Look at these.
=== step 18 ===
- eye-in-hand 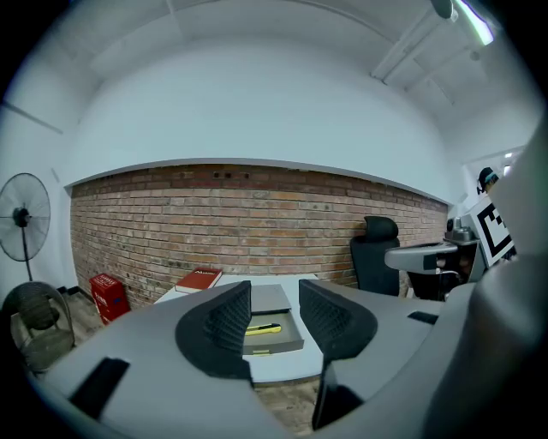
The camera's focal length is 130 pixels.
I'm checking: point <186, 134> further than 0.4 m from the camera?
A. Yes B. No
A. Yes
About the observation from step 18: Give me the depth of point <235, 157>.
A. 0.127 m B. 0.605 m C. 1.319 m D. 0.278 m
B. 0.605 m
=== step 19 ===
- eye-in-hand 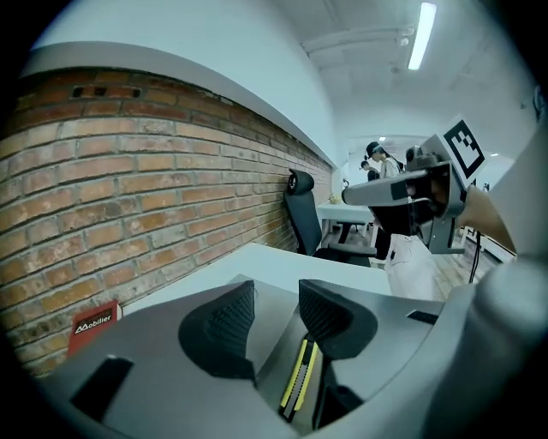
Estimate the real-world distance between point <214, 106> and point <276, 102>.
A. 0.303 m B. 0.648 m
A. 0.303 m
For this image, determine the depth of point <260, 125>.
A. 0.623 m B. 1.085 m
A. 0.623 m
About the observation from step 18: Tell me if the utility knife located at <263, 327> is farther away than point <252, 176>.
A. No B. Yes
A. No
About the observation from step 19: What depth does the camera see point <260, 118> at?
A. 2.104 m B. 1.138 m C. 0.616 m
C. 0.616 m
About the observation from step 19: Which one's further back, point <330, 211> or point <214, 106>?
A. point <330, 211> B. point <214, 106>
A. point <330, 211>
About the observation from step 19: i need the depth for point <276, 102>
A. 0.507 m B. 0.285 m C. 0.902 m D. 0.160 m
A. 0.507 m
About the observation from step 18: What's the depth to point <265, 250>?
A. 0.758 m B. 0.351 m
A. 0.758 m
